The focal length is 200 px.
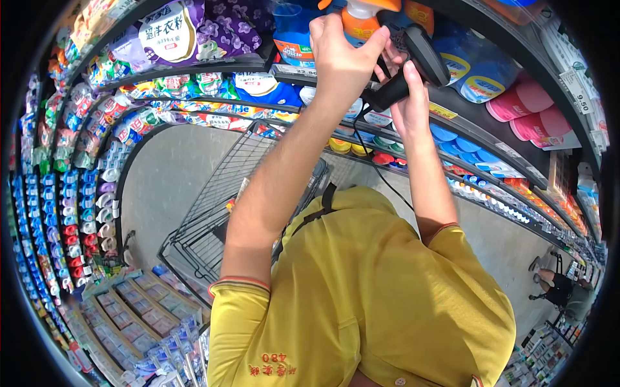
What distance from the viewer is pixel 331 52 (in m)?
0.183

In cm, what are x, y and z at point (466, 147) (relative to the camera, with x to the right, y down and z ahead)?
(47.7, -14.7, 46.1)

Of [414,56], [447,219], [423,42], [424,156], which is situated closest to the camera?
[423,42]

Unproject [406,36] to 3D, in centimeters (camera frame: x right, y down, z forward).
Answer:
(11.9, -19.9, 16.6)

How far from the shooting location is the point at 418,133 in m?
0.264

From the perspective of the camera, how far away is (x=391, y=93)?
0.275 meters

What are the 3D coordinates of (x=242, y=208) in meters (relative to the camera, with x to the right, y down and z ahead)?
(-0.091, 0.017, 0.253)

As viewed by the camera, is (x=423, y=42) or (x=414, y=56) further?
(x=414, y=56)

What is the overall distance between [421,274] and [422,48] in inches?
11.09

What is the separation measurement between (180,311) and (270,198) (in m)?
1.652

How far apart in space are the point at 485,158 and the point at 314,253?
0.615 m

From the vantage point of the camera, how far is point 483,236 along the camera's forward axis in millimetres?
1346

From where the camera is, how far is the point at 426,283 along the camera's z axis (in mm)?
195

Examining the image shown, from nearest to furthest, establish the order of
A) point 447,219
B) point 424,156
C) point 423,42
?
1. point 423,42
2. point 424,156
3. point 447,219

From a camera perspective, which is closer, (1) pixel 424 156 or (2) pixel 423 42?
(2) pixel 423 42

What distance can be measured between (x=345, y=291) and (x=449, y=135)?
507 mm

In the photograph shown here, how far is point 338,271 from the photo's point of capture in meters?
0.259

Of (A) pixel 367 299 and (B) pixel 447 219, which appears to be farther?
(B) pixel 447 219

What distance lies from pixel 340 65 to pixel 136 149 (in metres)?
2.645

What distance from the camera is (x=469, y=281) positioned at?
0.177m

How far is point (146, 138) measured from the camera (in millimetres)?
1623

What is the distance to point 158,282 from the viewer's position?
1338 mm

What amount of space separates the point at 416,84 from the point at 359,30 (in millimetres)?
105
